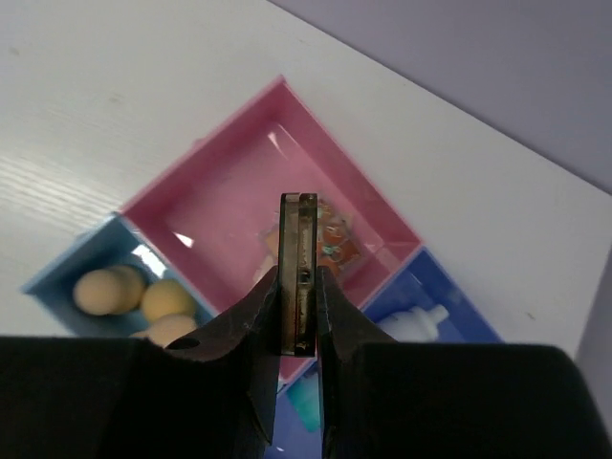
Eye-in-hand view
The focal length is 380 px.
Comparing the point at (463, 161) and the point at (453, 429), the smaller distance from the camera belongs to the point at (453, 429).
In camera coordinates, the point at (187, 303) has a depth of 28.6 centimeters.
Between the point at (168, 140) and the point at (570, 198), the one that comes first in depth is the point at (168, 140).
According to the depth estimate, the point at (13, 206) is 29.7 centimeters from the camera.
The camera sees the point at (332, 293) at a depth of 11.1 centimeters.
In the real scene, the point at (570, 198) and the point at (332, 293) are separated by 41.2 centimeters, point to point.
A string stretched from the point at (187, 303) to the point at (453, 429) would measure 28.1 centimeters.
